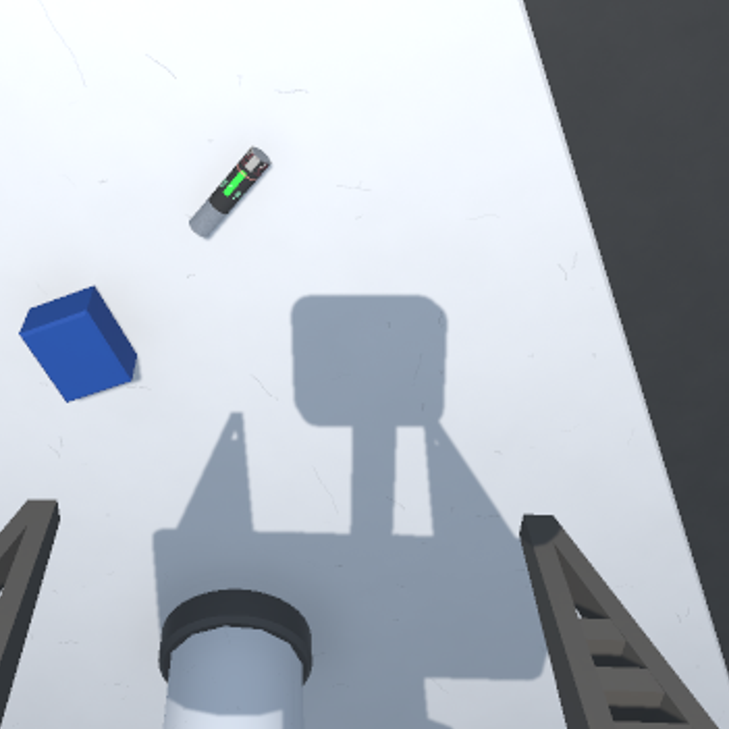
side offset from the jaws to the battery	2.7 centimetres to the left.
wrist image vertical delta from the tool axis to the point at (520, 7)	1.0 centimetres up.
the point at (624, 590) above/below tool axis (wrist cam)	32.4 centimetres down.
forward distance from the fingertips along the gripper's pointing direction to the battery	22.6 centimetres.
